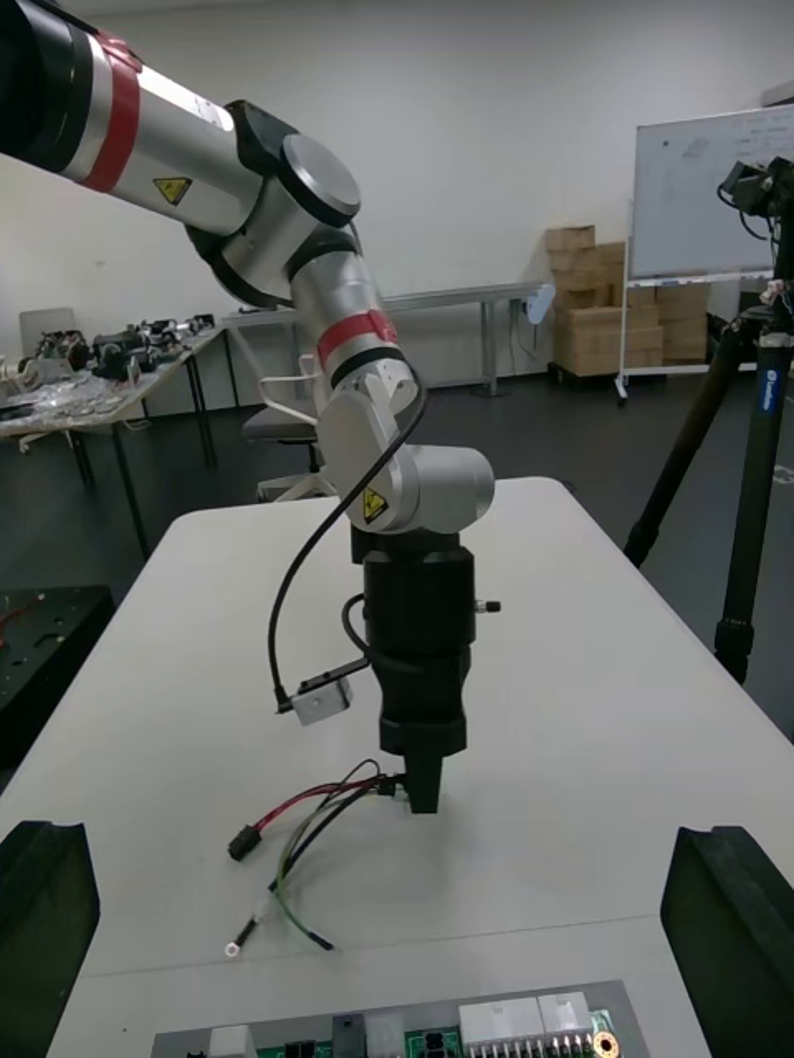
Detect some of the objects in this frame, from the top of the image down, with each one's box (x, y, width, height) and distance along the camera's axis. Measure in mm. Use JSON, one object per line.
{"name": "whiteboard", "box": [630, 106, 164, 173], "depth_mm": 3706}
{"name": "black tripod", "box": [625, 159, 169, 524], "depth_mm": 884}
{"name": "cardboard box", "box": [546, 225, 50, 26], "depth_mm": 4111}
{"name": "cardboard box", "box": [597, 241, 28, 25], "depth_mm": 4142}
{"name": "cardboard box", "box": [548, 248, 52, 23], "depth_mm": 4155}
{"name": "cardboard box", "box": [552, 268, 55, 23], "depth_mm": 4216}
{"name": "cardboard box", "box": [554, 284, 56, 28], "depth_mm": 4309}
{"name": "cardboard box", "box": [657, 284, 53, 38], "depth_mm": 4072}
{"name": "cardboard box", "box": [627, 288, 30, 21], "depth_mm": 4072}
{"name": "cardboard box", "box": [662, 316, 44, 30], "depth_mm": 4132}
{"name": "cardboard box", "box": [554, 326, 109, 51], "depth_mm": 4198}
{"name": "cardboard box", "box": [662, 346, 44, 19], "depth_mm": 4226}
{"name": "cardboard box", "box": [645, 349, 20, 18], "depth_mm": 4207}
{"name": "office chair", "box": [243, 354, 93, 149], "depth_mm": 2652}

